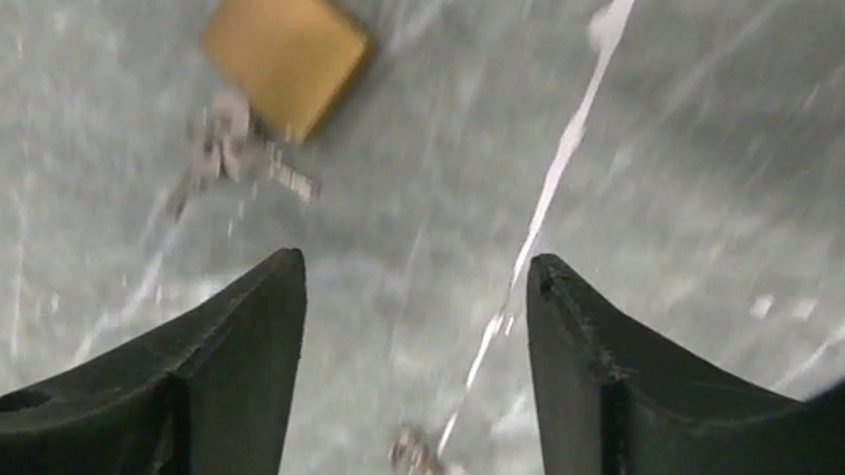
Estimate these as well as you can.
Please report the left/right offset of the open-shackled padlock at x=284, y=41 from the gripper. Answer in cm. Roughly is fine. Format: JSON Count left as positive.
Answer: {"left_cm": 5}
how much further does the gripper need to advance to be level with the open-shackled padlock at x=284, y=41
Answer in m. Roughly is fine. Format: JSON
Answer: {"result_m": 0.11}
